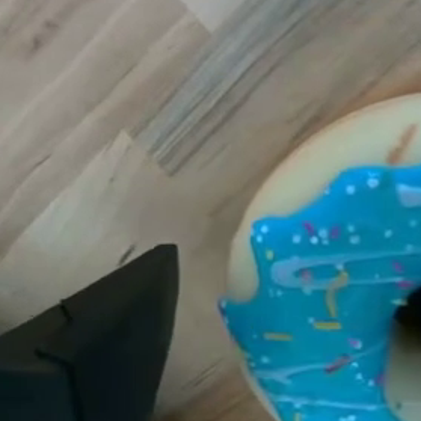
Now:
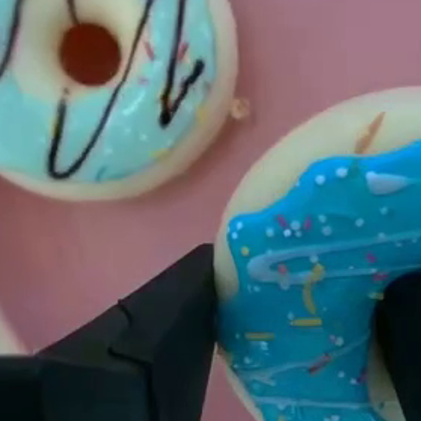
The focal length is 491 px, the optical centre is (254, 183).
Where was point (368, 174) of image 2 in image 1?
moved
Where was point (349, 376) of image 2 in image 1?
moved
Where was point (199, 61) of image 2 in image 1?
out of view
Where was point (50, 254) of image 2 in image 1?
out of view
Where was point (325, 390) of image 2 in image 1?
moved
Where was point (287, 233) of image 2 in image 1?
moved
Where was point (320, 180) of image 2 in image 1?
moved
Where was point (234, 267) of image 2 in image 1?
moved
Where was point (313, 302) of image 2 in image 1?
moved
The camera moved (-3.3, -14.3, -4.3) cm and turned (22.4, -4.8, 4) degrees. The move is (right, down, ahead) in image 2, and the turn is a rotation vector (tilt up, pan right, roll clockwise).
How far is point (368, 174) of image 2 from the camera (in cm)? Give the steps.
In image 1: it moved, so can't triangulate
Depth ≈ 7.6 cm
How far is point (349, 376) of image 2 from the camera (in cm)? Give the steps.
In image 1: it moved, so can't triangulate
Depth ≈ 9.2 cm
